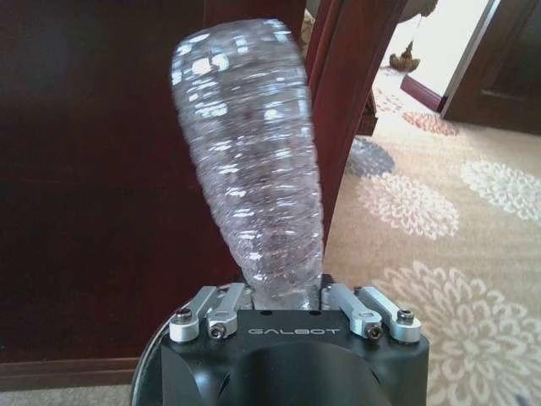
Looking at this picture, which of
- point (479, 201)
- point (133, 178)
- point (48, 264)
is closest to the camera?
point (48, 264)

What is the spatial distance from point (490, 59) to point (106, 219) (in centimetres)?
180.3

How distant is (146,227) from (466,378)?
655 millimetres

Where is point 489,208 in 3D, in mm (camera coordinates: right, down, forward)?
(722, 11, 1066)

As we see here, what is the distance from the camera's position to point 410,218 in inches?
37.54

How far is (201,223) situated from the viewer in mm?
714

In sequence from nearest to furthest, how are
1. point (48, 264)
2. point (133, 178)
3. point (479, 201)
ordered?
point (48, 264), point (133, 178), point (479, 201)

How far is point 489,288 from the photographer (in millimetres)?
761

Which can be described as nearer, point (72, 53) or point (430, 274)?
point (72, 53)

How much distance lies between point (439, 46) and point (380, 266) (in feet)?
5.36

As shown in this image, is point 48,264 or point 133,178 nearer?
point 48,264

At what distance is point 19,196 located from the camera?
2.242 ft

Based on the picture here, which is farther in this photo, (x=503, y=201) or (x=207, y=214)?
(x=503, y=201)

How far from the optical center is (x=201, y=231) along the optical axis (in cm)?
69.6

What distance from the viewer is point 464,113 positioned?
1.71m

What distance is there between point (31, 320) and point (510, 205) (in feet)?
4.38

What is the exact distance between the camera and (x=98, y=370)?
0.47 meters

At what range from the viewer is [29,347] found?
460 mm

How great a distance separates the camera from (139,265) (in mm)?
602

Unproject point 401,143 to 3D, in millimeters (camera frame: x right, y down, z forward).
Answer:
(566, -262, 1393)

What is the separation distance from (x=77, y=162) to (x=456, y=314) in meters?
0.86

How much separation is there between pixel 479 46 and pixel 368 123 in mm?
887

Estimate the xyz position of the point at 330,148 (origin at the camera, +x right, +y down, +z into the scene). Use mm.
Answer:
(70, -63, 368)
